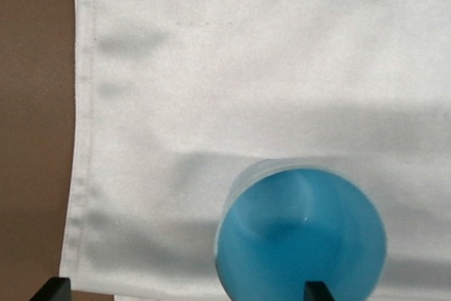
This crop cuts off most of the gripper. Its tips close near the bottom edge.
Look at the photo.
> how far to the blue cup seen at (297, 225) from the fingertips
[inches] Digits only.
4.4
